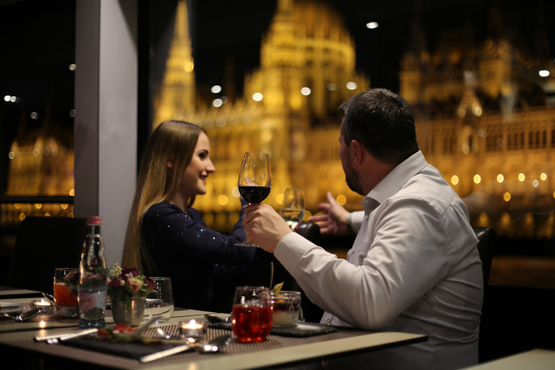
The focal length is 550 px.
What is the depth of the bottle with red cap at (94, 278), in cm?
137.3
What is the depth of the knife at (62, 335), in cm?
121.0
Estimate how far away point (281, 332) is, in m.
1.323
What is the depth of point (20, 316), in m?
1.502
